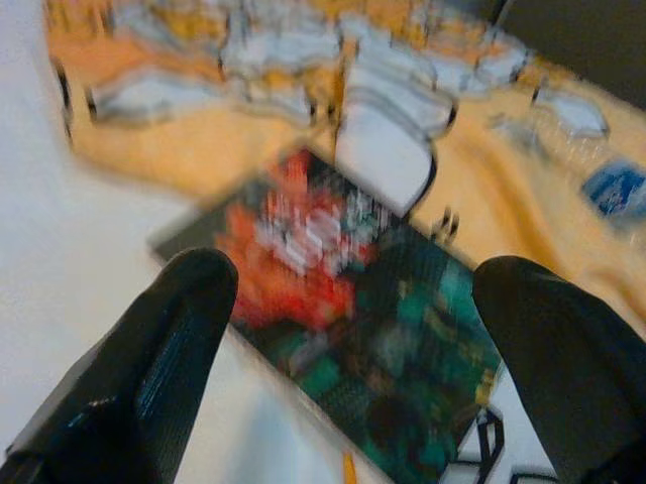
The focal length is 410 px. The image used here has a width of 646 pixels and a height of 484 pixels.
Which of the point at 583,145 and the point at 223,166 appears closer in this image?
the point at 223,166

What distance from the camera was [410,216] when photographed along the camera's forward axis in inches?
11.40

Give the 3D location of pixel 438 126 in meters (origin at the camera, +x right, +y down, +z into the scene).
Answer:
(0.094, -0.098, 0.345)

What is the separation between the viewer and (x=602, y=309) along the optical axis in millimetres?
71

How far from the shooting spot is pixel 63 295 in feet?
0.740

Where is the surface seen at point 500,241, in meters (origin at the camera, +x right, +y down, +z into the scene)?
(0.125, -0.001, 0.295)

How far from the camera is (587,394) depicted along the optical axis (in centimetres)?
6.5

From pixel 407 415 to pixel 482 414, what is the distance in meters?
0.049

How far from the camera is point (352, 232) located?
271mm

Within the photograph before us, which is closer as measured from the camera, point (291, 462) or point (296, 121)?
point (291, 462)

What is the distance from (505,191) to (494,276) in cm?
24.2

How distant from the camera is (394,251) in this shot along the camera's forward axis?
26.6 centimetres

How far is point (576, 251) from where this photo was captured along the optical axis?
0.298m

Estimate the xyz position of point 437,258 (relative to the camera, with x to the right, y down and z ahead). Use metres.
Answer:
(0.073, 0.010, 0.270)

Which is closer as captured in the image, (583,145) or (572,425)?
(572,425)

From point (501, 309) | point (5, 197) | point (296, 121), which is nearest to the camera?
point (501, 309)

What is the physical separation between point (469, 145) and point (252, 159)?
17.5 cm

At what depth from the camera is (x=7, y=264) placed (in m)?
0.232

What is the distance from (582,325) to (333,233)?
20.5cm

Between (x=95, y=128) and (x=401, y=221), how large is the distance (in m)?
0.237

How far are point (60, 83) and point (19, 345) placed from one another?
0.242 meters

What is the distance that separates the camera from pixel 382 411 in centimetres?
20.8

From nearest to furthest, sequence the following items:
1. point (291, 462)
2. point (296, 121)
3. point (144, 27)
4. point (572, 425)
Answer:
point (572, 425) < point (291, 462) < point (296, 121) < point (144, 27)
